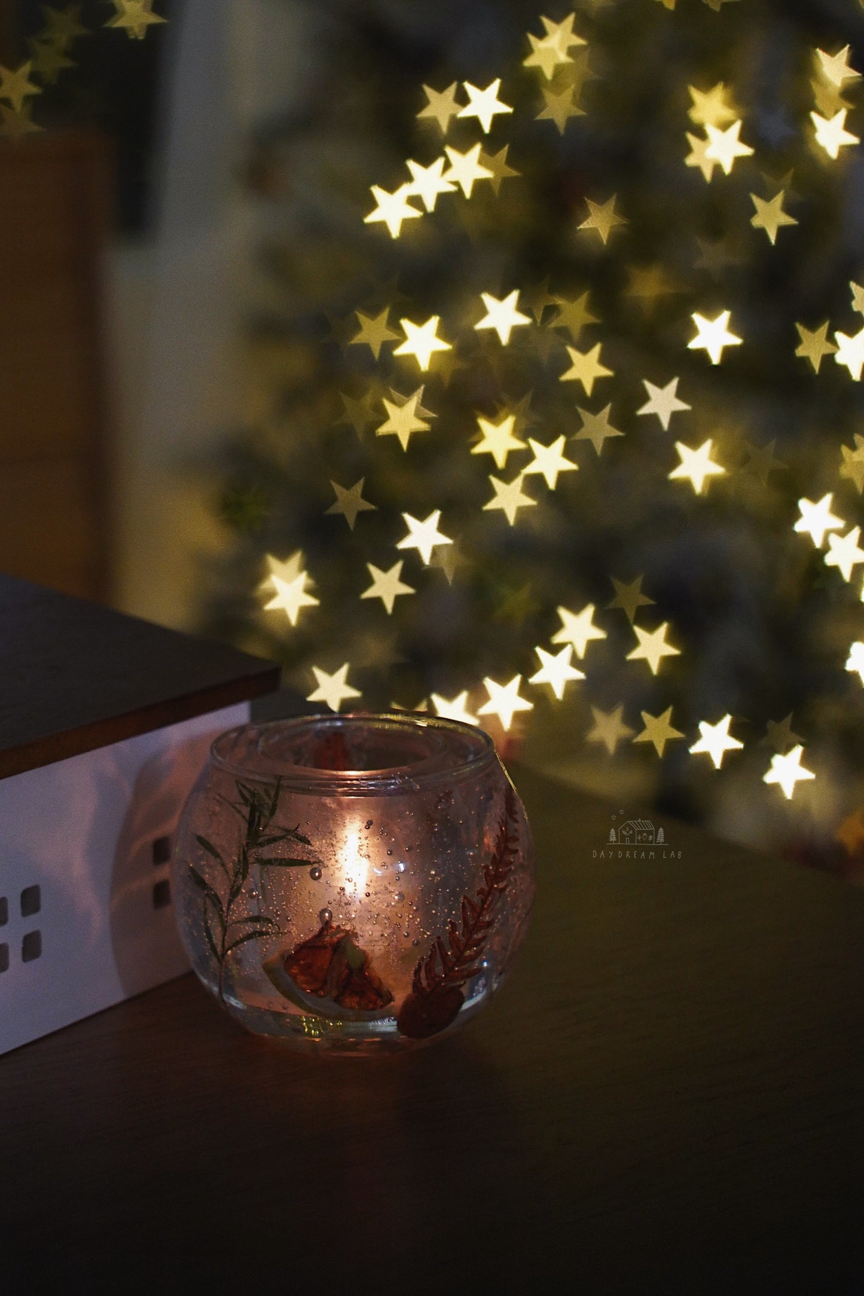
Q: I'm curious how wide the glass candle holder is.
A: Around 9.0 cm.
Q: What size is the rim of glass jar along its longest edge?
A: Around 7.2 cm.
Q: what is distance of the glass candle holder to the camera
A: Around 49.5 cm.
